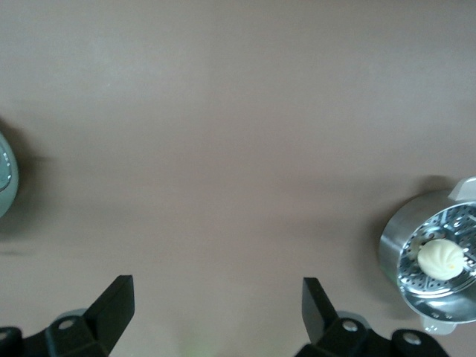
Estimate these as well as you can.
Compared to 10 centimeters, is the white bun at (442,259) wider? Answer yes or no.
no
